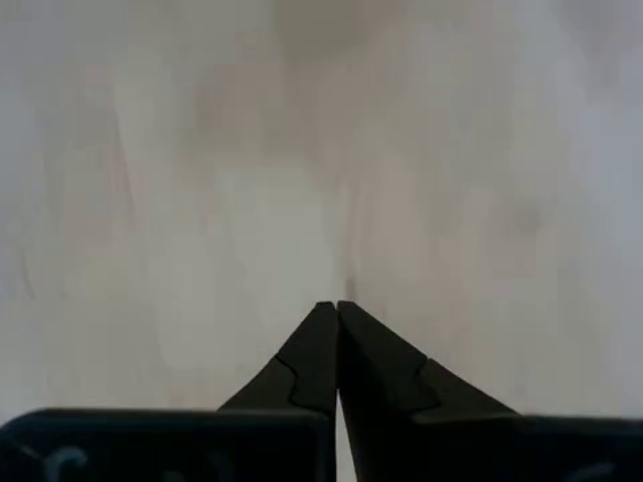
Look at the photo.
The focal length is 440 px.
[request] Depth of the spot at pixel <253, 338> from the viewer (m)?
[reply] 0.202 meters
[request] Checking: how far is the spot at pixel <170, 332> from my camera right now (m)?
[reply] 0.204 meters
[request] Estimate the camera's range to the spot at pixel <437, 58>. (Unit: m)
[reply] 0.218 meters
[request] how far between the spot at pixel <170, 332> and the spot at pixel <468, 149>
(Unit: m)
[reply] 0.167 meters
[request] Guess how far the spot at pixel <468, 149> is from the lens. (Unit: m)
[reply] 0.211 meters
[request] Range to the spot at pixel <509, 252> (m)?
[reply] 0.203 meters
